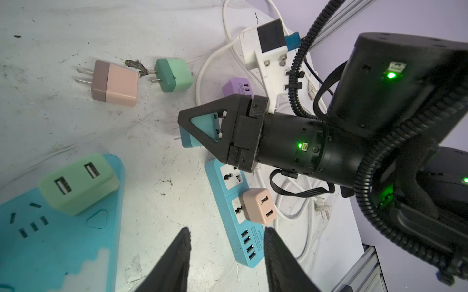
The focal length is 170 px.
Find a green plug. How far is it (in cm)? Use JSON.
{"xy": [78, 187], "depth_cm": 12.0}
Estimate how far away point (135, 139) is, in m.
0.221
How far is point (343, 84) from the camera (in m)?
0.122
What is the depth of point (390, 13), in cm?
50.1
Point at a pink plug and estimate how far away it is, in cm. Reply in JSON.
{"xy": [259, 210], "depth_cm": 21.8}
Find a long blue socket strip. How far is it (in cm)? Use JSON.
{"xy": [249, 252], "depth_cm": 24.2}
